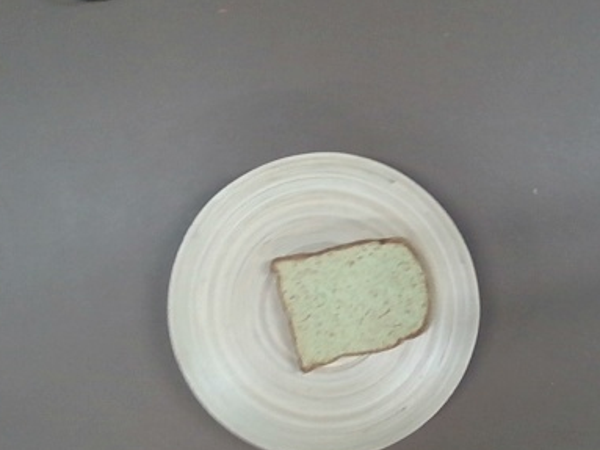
The physical width of the slice at <357, 295> comes out to 140 millimeters.
The Euclidean distance from the slice at <357, 295> to the plate at <309, 201> measures 102 millimeters.
In this image, the depth of the plate at <309, 201> is roughly 587 millimeters.
